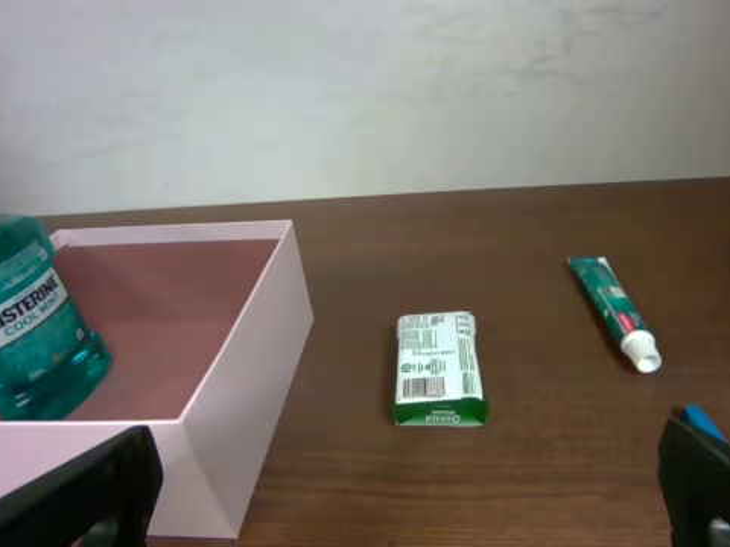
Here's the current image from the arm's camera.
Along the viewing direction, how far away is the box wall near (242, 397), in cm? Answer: Estimated at 27.2 centimetres.
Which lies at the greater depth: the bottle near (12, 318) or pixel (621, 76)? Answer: Pixel (621, 76), it's more distant.
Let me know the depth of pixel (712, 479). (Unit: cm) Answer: Estimated at 7.1 centimetres.
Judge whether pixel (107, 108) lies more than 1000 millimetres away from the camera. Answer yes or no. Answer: No.
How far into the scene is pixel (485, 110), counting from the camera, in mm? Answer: Around 555 millimetres.
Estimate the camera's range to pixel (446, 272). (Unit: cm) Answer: Pixel (446, 272) sits about 45.5 centimetres away.
